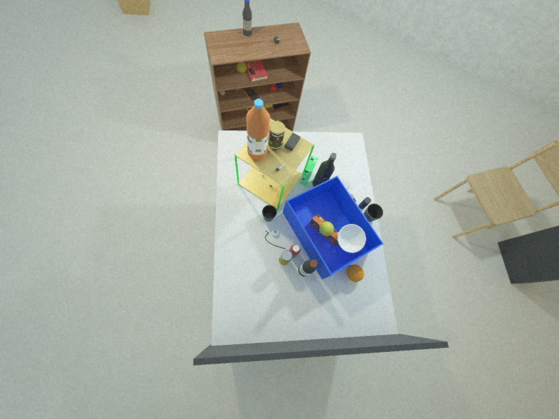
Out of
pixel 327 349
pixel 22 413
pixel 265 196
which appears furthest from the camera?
pixel 22 413

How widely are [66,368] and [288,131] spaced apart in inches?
85.99

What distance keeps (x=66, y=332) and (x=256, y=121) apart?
6.916 ft

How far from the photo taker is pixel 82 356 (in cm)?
191.1

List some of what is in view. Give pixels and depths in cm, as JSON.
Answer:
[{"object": "can", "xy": [276, 135], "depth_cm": 113.7}, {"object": "box", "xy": [309, 170], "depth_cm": 138.0}, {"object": "bottle", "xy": [307, 267], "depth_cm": 120.4}]

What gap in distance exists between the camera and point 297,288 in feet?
4.384

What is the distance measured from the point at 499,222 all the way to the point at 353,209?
146.6 cm

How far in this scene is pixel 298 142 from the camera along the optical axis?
126.6 centimetres

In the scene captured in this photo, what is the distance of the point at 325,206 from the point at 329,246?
0.225 m

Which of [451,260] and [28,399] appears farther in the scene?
[451,260]

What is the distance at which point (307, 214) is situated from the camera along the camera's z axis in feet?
4.824

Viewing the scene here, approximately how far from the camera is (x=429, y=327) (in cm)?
219.9

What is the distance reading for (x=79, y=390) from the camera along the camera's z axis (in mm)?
1844

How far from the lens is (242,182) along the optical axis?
149.2 cm

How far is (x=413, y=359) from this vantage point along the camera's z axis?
6.901 feet

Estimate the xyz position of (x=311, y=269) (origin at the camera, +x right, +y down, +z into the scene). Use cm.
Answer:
(14.0, 26.2, 120.0)

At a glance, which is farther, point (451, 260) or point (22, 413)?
point (451, 260)

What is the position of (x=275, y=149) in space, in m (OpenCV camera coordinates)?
(-0.017, -0.273, 1.235)
